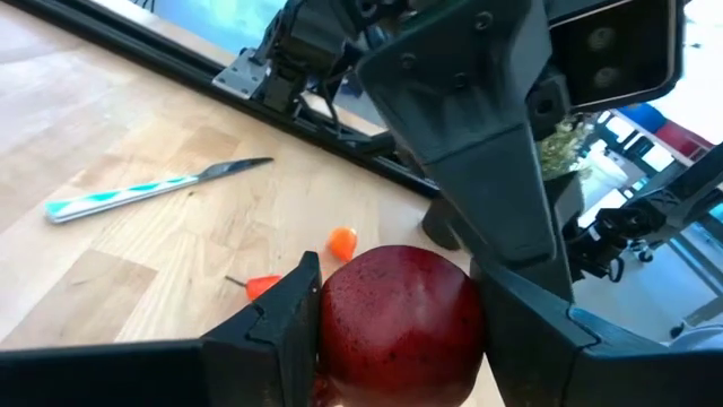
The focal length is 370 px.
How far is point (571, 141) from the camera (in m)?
0.37
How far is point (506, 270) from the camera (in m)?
0.09
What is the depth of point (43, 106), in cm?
33.0
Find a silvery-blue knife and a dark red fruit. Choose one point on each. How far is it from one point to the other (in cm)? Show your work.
Silvery-blue knife: pixel (69, 209), depth: about 26.0 cm
Dark red fruit: pixel (400, 337), depth: about 8.1 cm
Offset across the image: about 22.2 cm
Depth offset = 26.0 - 8.1 = 17.9 cm
Straight-line distance = sqrt(offset across the image^2 + depth offset^2) = sqrt(22.2^2 + 17.9^2) = 28.5 cm
